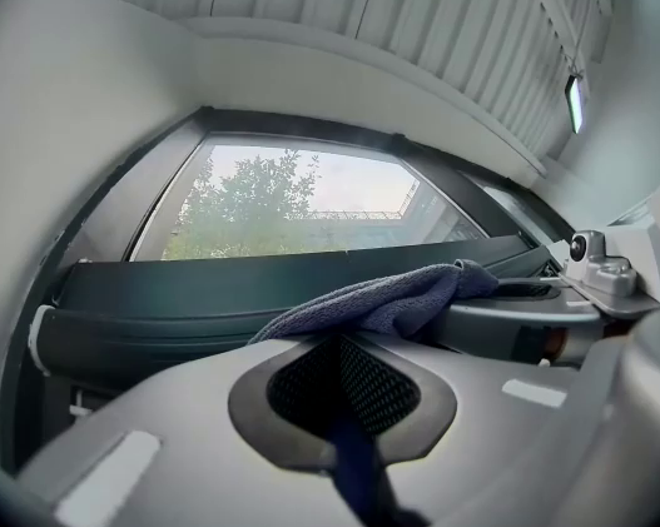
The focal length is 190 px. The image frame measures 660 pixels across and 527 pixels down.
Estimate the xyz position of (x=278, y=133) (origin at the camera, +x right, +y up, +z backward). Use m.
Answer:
(-0.222, 0.542, -0.670)

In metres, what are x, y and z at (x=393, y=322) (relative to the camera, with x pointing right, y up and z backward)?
(0.036, -0.034, -0.103)

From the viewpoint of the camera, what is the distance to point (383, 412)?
0.243 ft

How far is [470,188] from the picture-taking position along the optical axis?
0.559 meters

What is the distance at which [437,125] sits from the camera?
0.839 m

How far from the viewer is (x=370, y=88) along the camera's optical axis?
62.6 cm

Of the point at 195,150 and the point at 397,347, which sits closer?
the point at 397,347

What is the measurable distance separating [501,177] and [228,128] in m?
2.267

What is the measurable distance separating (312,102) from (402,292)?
88.2cm

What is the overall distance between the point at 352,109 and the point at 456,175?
549mm

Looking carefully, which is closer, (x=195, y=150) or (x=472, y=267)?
(x=472, y=267)

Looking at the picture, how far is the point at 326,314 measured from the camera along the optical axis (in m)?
0.101

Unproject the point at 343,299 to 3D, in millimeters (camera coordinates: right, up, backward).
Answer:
(7, -20, -103)

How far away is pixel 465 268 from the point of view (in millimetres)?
110

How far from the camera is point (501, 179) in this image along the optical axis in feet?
4.399

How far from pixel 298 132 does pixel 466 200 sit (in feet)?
2.431

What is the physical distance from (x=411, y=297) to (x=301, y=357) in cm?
7.0

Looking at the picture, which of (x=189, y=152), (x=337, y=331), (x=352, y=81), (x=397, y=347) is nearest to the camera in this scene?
(x=397, y=347)

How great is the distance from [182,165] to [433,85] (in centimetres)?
119.0

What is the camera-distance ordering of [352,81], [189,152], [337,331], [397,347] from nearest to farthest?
[397,347] < [337,331] < [189,152] < [352,81]

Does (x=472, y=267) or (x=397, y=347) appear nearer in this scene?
(x=397, y=347)

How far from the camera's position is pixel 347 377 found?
0.099m

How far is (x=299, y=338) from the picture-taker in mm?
92
